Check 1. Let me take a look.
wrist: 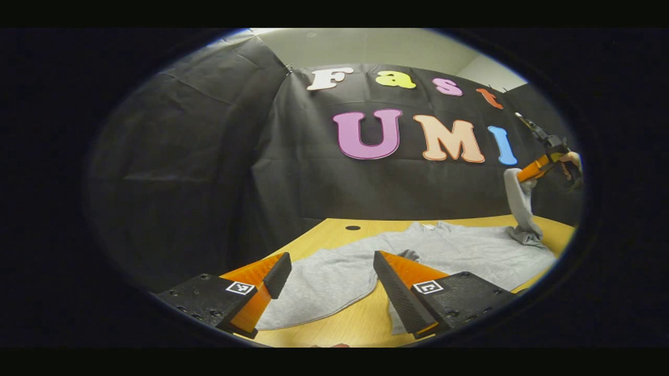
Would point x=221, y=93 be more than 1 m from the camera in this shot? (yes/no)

No.

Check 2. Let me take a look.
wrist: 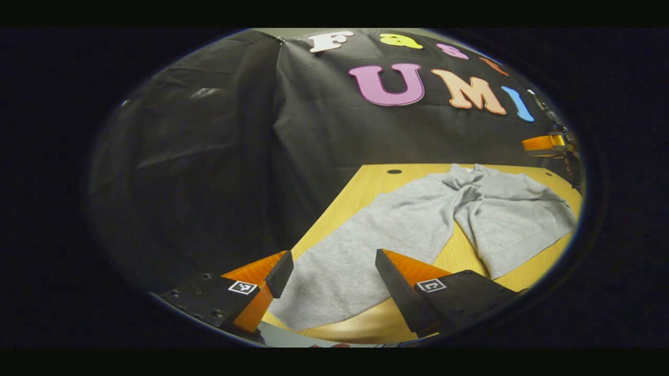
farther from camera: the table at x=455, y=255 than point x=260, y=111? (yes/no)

No.

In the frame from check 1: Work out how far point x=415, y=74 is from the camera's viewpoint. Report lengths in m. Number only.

0.621

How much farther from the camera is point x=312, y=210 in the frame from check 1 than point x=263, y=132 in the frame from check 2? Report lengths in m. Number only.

0.125

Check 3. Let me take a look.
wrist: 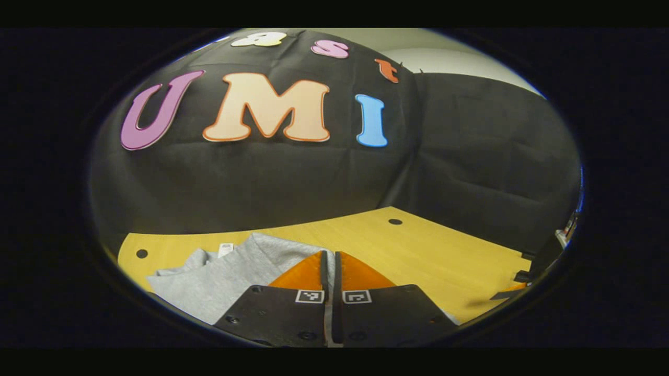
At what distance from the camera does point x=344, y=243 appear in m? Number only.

0.477

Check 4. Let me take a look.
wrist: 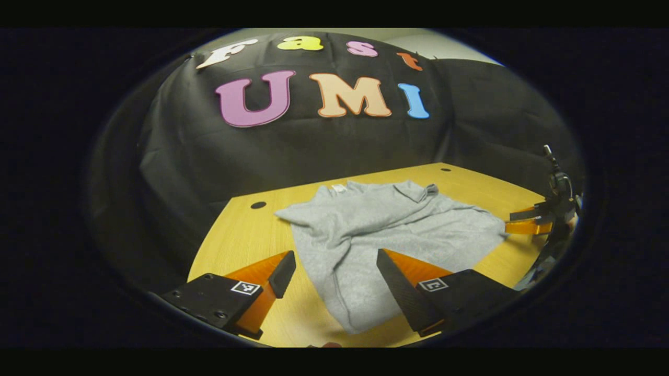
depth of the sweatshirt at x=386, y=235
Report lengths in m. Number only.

0.327

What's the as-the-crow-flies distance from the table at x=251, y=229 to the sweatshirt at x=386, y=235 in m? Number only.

0.340

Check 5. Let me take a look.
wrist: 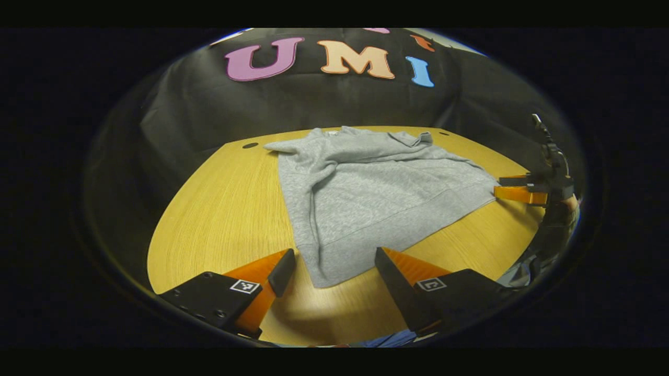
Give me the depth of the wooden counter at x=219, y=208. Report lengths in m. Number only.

0.215

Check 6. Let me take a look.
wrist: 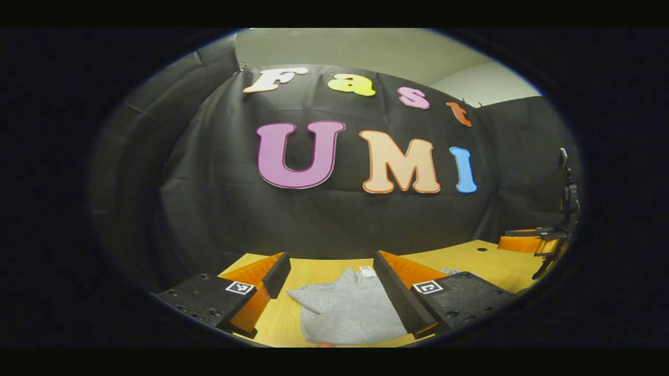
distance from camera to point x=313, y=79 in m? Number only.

0.588

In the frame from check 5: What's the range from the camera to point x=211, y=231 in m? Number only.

0.173

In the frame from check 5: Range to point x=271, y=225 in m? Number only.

0.190

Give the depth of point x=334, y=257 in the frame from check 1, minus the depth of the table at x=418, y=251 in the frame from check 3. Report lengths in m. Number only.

-0.097

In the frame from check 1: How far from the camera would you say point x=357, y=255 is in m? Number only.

0.337

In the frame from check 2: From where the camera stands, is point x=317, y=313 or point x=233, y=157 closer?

point x=317, y=313

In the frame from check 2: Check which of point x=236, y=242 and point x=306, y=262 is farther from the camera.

point x=236, y=242

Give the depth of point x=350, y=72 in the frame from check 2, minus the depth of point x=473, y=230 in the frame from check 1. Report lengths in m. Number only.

0.149

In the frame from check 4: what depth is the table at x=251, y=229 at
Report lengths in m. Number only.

0.396

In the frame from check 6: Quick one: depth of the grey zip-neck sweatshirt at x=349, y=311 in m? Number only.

0.272

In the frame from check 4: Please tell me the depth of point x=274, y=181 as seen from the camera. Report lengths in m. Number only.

0.642

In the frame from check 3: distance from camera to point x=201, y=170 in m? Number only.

0.344

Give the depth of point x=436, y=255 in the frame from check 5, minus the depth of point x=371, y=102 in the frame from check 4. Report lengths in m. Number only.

-0.496

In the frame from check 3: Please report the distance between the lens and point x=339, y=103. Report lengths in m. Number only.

0.489

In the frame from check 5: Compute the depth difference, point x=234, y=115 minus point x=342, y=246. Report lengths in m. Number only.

0.347

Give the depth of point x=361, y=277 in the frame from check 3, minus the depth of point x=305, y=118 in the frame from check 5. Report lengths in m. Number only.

-0.536

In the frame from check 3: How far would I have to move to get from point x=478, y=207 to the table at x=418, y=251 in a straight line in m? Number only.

0.507

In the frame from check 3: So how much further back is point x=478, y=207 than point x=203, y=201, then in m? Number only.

0.231

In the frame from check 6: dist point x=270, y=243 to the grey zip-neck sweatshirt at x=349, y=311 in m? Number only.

0.377

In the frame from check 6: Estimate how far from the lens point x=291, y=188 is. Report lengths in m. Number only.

0.543

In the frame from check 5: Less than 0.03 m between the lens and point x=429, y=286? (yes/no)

No.

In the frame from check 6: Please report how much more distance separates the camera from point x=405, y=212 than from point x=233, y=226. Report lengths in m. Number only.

0.095

